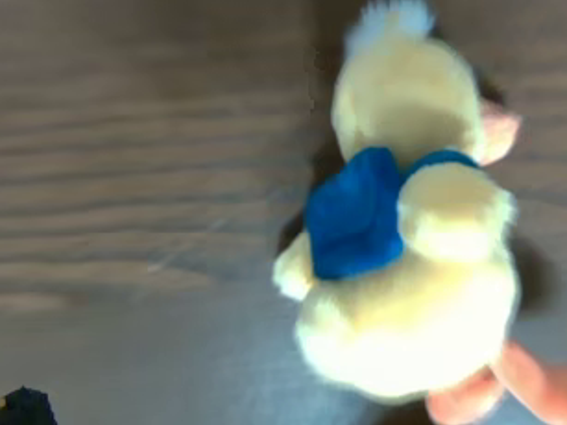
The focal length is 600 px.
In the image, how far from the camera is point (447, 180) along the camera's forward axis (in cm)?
15.6

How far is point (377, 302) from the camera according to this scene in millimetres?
175

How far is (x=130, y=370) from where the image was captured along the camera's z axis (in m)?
0.25

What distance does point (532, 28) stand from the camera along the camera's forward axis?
0.22 m

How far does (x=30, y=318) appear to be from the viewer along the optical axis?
0.25m

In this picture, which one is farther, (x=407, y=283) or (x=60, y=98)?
(x=60, y=98)

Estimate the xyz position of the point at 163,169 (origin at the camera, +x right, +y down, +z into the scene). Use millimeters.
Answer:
(-46, -17, 238)

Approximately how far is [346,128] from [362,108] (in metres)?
0.01

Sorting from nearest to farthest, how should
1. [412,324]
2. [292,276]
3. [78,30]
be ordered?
[412,324], [292,276], [78,30]

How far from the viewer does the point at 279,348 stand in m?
0.24

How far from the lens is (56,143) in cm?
24.1

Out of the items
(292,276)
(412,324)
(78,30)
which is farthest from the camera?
(78,30)

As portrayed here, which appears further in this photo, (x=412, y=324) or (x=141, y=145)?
(x=141, y=145)

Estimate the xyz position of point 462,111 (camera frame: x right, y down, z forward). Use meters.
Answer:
(0.054, -0.030, 0.175)

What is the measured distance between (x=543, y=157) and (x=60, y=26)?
0.19 meters

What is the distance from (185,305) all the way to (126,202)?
4.7cm

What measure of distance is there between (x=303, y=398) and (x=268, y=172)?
9.2 centimetres

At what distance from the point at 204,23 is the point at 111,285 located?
10.9cm

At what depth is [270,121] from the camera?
23.2cm

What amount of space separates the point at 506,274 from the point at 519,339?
6.6 cm

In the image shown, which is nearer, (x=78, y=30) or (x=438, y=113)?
(x=438, y=113)

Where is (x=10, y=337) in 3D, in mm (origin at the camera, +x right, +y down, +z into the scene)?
(-110, 50, 250)

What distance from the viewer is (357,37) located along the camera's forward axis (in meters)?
0.19
